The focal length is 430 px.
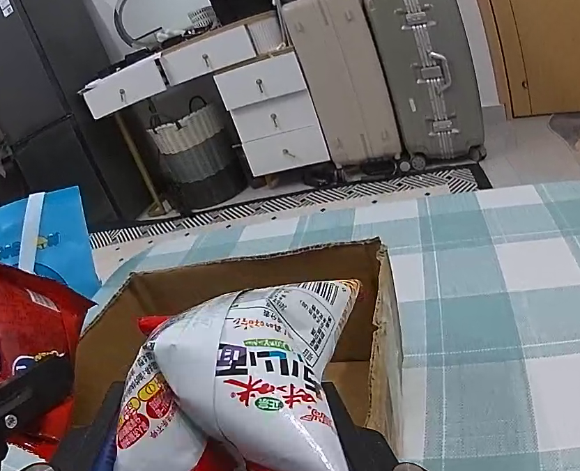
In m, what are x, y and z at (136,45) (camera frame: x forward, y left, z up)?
(2.321, 0.888, 1.194)

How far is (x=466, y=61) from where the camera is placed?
1636 mm

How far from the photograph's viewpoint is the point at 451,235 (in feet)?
1.39

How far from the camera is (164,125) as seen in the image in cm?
204.6

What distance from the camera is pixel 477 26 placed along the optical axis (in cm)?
218.2

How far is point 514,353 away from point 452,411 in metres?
0.07

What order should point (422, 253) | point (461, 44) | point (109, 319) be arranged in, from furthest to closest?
point (461, 44) > point (422, 253) > point (109, 319)

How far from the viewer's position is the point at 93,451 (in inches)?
2.96

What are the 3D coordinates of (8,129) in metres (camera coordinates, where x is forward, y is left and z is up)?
(2.284, 1.786, 0.751)

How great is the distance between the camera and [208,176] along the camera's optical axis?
219.3cm

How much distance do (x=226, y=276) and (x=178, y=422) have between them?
196 millimetres

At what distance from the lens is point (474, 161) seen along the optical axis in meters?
1.85

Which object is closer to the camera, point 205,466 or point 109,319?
point 205,466

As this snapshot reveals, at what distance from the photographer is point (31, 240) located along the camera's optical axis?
527 mm

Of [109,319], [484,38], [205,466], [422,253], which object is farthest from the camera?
[484,38]

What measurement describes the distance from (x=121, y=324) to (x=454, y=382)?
23.9 centimetres

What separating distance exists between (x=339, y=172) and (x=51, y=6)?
198.9cm

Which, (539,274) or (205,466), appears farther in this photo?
(539,274)

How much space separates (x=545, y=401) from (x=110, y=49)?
297.3 cm

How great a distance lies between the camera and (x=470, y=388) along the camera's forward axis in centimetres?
25.8

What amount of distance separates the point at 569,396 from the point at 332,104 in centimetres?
176.8

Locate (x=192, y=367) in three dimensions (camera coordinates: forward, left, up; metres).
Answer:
(0.097, 0.023, -0.032)
